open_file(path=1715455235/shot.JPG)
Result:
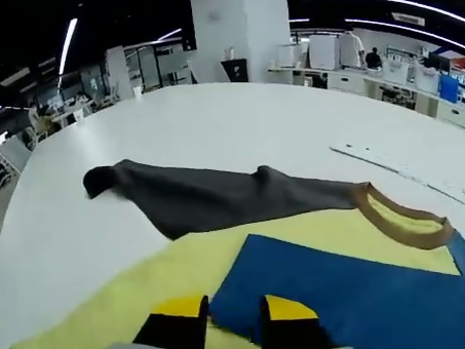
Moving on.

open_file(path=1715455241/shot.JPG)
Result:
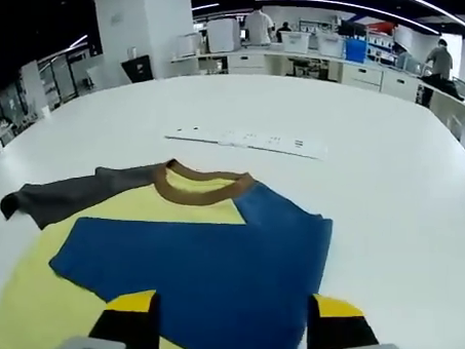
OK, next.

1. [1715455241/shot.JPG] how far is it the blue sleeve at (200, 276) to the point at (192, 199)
about 10.2 cm
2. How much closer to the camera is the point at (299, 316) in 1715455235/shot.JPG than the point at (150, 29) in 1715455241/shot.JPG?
200.3 cm
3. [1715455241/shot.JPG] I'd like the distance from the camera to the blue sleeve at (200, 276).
about 16.9 cm
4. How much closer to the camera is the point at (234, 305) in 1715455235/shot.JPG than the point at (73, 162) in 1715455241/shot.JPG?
25.6 cm
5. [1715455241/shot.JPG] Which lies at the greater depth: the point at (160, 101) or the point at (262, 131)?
the point at (160, 101)
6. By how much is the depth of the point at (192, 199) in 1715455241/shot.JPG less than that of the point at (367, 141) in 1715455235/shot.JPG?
10.7 cm
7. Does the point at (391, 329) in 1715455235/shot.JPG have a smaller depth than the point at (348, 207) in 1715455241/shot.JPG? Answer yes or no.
yes
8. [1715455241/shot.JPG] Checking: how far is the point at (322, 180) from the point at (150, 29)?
about 278.3 cm
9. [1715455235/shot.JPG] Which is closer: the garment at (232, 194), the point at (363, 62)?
the garment at (232, 194)
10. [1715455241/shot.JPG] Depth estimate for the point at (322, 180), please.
about 26.5 cm
